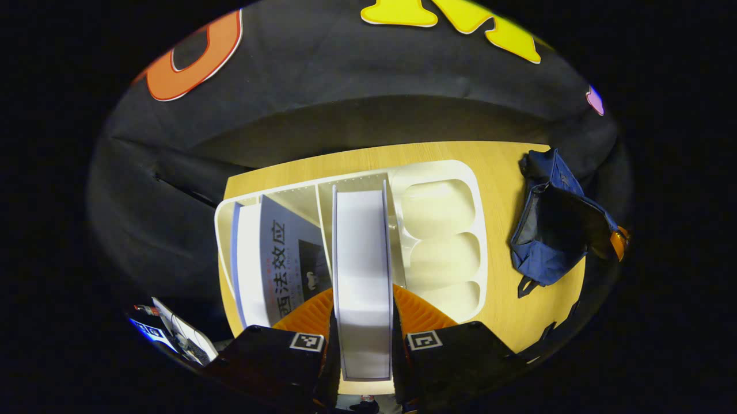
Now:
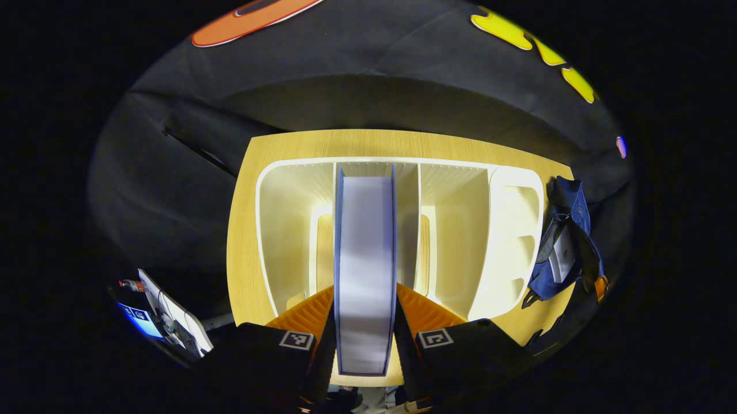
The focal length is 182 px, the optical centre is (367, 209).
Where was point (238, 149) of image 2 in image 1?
[219, 188]
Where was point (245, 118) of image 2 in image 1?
[217, 161]
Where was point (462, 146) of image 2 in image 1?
[411, 150]
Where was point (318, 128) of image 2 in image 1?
[278, 161]
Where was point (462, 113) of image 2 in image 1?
[395, 119]
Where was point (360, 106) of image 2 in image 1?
[302, 136]
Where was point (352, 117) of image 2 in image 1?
[300, 147]
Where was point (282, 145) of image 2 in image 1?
[253, 180]
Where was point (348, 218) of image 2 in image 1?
moved
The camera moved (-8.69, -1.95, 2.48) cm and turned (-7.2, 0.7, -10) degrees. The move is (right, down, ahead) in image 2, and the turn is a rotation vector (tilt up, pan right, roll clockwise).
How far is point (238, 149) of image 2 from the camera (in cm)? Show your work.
Match in image 1: (219, 188)
Lens distortion: too large to triangulate
Depth by eye ~ 40.0 cm
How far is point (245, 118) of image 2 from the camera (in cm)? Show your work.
Match in image 1: (217, 161)
Lens distortion: too large to triangulate
Depth by eye ~ 27.5 cm
